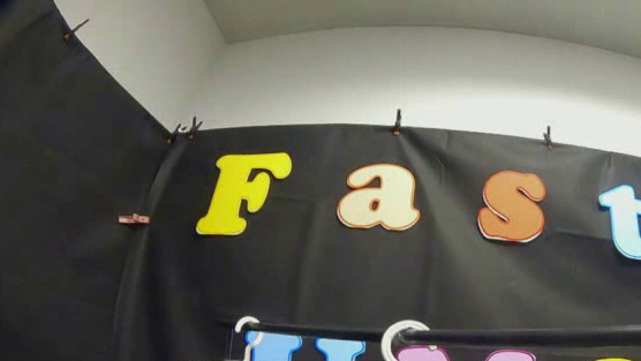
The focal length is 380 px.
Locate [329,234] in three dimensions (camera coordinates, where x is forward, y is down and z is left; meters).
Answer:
(0.990, 0.164, -0.023)

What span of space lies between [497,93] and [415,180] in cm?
103.3

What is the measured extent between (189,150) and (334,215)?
2.016 ft

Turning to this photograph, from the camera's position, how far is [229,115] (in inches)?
73.54

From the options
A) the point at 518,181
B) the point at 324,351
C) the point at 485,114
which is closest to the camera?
the point at 324,351

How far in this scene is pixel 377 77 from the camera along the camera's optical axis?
1.92 metres

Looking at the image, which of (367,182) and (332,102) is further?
(332,102)

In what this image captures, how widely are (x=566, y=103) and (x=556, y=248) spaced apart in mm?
1218

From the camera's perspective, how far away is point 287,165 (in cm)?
115.4

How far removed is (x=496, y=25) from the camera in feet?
6.82

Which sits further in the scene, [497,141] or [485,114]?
[485,114]

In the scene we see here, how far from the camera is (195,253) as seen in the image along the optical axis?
1.04 metres

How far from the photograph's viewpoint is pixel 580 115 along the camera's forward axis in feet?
5.01

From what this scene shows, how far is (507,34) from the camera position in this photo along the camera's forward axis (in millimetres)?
2089

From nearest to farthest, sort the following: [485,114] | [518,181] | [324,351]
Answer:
1. [324,351]
2. [518,181]
3. [485,114]

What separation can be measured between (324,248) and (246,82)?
141.4cm

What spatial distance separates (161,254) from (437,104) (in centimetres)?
140.3

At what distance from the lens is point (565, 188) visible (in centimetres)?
93.3

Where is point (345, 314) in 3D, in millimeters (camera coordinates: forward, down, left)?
(843, 365, -51)

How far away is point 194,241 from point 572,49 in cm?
245.6

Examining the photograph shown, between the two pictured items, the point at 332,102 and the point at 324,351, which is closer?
the point at 324,351

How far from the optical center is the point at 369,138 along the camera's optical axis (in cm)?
117.3

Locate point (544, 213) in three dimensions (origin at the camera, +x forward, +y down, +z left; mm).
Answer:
(892, 83, -621)
